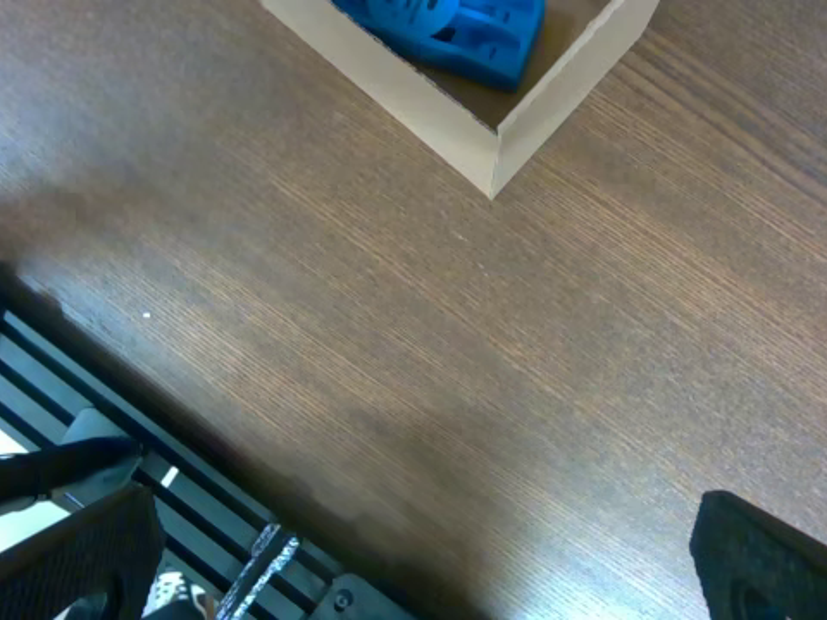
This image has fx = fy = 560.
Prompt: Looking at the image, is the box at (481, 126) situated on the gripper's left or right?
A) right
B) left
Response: A) right

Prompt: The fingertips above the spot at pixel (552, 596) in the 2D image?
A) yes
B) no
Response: A) yes

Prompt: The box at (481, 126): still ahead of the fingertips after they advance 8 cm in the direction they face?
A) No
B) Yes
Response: B) Yes

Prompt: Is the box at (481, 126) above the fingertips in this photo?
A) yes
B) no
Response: A) yes

